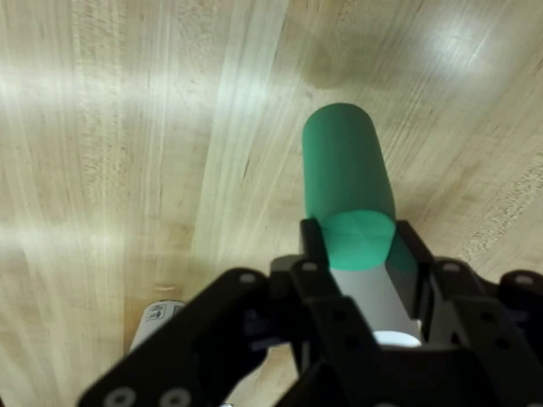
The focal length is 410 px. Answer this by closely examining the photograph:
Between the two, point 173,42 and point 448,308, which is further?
point 173,42

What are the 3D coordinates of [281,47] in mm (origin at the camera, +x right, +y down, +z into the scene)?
(6, -88, 234)

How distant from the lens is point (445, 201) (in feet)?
1.016

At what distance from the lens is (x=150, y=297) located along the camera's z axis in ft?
1.336

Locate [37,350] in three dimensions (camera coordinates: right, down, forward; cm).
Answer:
(-27.0, 17.0, 48.6)

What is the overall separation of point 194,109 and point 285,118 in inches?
2.28

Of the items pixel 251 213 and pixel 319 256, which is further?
pixel 251 213

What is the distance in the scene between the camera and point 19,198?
31.7 cm

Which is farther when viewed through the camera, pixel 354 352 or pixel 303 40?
pixel 303 40

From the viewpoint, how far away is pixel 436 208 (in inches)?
12.38

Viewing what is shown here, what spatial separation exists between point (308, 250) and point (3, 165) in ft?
0.842

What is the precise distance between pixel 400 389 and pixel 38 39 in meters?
0.253

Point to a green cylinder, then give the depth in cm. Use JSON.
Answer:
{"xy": [347, 164], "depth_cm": 17.0}

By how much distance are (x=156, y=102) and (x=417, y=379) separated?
0.225 meters

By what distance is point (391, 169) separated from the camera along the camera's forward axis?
11.45 inches

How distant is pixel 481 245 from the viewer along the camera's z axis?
0.342 m

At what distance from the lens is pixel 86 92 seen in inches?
10.04

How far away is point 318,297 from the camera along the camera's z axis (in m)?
0.103
